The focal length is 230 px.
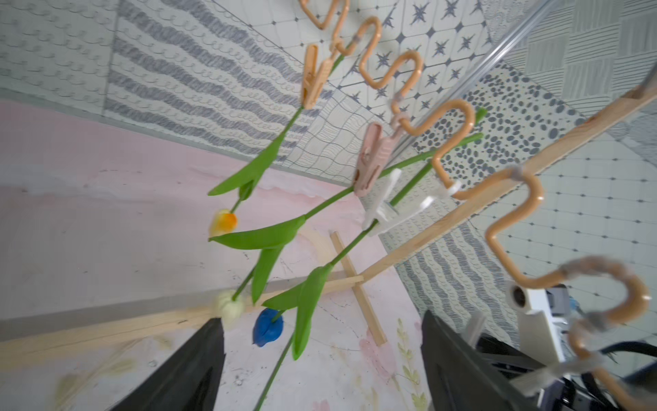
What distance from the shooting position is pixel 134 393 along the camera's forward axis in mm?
61

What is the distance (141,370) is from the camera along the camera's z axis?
269 millimetres

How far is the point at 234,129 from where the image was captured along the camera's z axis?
0.57 meters

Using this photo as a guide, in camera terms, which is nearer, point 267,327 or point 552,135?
point 267,327

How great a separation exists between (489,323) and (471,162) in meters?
0.44

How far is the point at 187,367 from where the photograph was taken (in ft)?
0.23

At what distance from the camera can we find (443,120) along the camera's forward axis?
79.5 cm

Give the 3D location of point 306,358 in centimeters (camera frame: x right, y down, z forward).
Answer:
(-3.1, 25.9, 40.2)

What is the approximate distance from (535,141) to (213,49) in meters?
0.80

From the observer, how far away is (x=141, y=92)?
1.424 ft

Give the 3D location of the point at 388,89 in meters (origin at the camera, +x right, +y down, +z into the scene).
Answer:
(0.186, -0.297, 0.662)

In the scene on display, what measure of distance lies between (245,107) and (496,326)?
0.85 meters

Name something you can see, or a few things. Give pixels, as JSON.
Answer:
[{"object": "white clip", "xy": [382, 210]}, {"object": "pink clip", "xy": [373, 160]}, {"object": "wavy rail", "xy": [455, 140]}, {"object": "tan clip", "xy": [312, 78]}]

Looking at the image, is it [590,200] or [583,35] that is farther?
[583,35]

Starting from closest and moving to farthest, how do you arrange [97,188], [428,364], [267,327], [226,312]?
[428,364] → [267,327] → [226,312] → [97,188]

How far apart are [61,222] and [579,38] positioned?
1.10 meters

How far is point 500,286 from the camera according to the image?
0.64m

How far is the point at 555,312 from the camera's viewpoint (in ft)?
0.79
